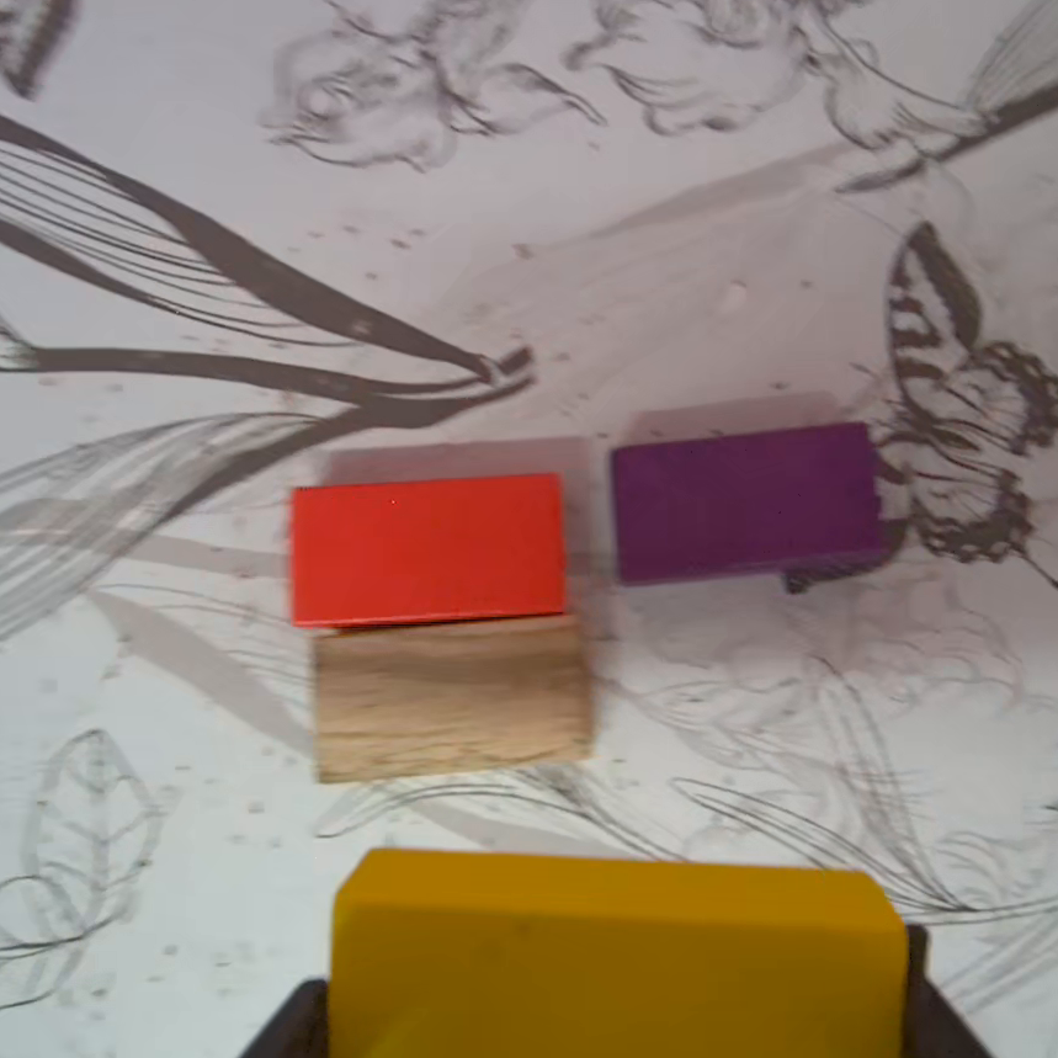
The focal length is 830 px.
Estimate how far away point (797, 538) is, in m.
0.184
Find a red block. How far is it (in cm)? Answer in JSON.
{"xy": [426, 549], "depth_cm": 18.4}
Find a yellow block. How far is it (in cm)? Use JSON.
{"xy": [607, 1032], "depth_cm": 8.8}
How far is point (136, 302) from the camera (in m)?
0.206
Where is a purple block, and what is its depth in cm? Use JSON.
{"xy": [747, 503], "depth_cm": 18.5}
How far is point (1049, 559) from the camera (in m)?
0.200
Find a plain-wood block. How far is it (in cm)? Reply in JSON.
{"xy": [435, 698], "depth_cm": 18.1}
